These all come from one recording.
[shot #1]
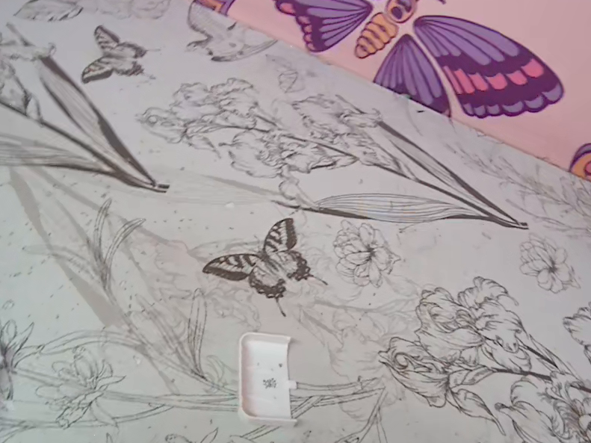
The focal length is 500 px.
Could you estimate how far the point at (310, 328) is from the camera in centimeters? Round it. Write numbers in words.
thirty-five centimetres
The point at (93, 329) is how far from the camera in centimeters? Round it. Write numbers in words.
thirty-one centimetres
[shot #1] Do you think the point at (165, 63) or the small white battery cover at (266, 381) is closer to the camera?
the small white battery cover at (266, 381)
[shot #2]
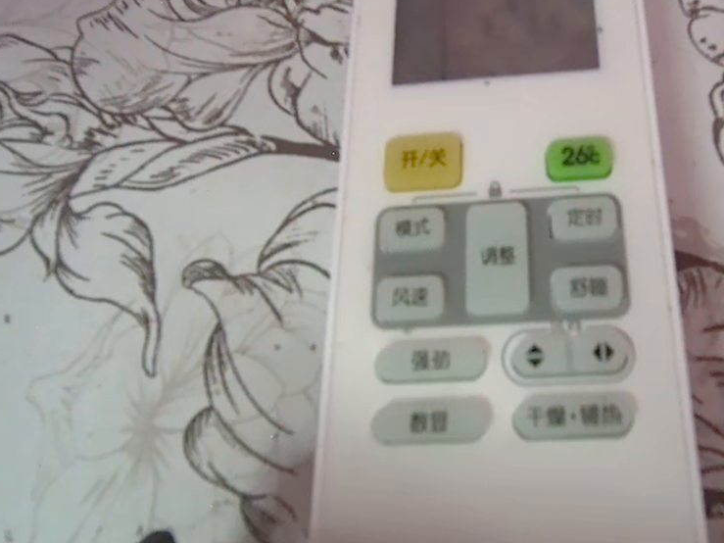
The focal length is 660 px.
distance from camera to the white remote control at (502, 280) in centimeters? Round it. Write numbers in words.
ten centimetres
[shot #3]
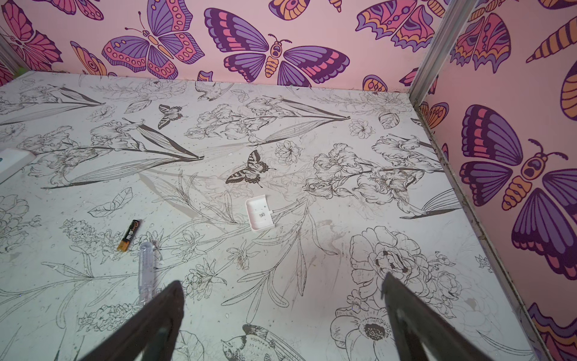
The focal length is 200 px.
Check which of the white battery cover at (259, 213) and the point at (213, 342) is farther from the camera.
the white battery cover at (259, 213)
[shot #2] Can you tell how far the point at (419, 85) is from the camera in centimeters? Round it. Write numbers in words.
twelve centimetres
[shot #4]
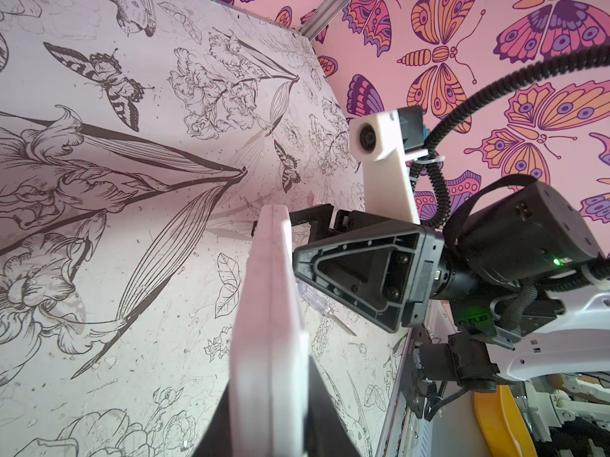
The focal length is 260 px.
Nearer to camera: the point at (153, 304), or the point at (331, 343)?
the point at (153, 304)
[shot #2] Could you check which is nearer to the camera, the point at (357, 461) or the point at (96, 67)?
the point at (357, 461)
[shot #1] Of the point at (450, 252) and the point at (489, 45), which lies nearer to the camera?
the point at (450, 252)
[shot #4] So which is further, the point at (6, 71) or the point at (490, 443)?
the point at (490, 443)
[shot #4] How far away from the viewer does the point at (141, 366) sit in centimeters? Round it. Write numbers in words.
twenty centimetres
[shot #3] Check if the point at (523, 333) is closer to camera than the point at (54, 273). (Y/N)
Y
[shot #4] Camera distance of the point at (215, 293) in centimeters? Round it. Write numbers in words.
twenty-seven centimetres
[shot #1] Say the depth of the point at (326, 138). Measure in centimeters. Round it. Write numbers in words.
fifty centimetres
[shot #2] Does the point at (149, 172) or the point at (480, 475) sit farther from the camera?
the point at (149, 172)
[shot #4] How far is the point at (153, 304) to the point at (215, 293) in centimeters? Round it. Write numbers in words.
six centimetres
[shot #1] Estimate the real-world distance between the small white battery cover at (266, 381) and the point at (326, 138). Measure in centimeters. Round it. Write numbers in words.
twenty-six centimetres
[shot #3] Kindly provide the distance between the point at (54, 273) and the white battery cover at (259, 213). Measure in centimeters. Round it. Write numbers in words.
twenty-eight centimetres
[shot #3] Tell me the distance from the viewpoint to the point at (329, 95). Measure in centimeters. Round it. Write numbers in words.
fifty-four centimetres
